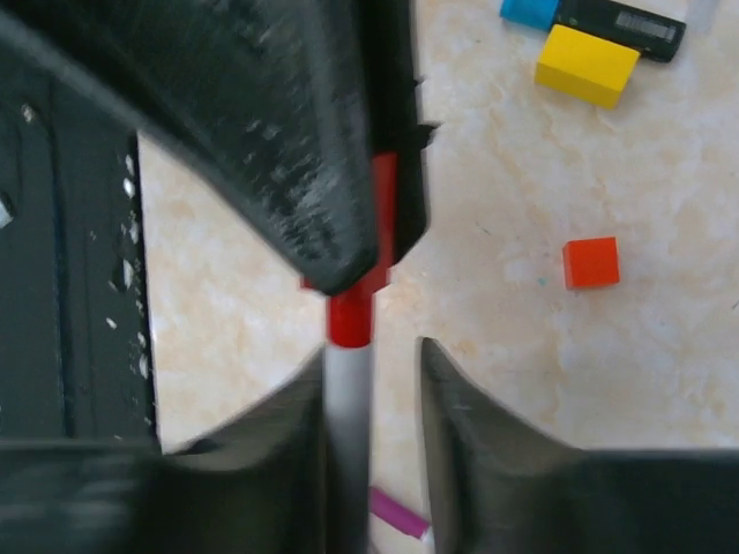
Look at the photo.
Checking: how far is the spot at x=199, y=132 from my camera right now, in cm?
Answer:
7.7 cm
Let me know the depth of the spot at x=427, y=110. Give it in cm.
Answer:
31.6 cm
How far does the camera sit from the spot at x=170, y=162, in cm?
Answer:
35.5 cm
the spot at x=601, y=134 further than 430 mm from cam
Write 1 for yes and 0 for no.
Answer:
0
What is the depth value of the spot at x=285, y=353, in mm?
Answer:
322 mm
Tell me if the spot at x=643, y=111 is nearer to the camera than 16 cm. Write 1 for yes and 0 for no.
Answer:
0
